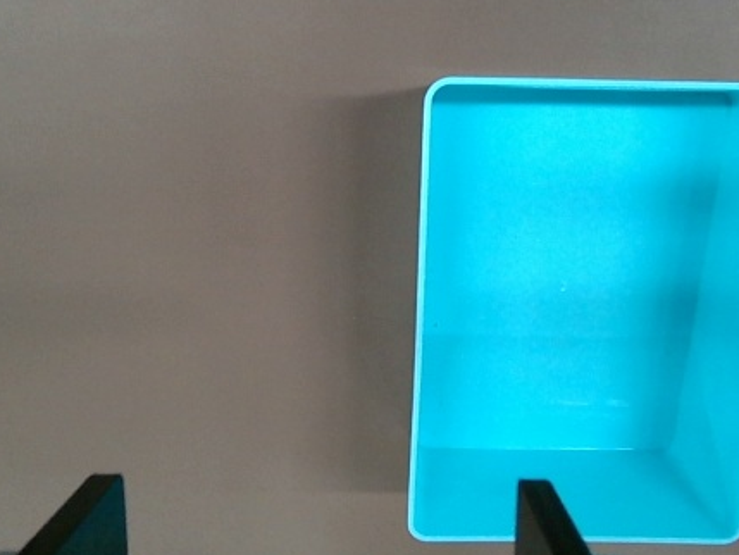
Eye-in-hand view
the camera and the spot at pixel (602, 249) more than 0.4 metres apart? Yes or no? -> Yes.
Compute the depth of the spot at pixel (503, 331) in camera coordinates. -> Roughly 0.53 metres from the viewpoint.
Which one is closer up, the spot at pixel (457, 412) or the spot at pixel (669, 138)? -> Pretty sure it's the spot at pixel (669, 138).
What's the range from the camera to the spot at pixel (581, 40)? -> 0.46 metres.
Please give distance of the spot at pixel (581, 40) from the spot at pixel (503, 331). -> About 0.22 metres, straight-line.
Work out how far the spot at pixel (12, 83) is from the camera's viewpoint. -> 0.47 metres, roughly.
